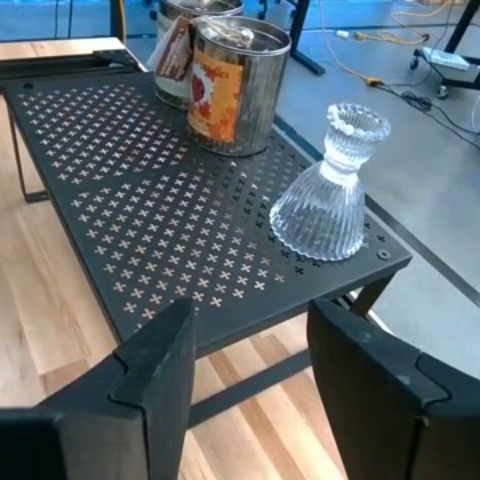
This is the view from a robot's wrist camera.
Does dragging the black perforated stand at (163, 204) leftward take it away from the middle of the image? yes
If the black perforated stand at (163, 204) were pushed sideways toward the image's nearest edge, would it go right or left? left
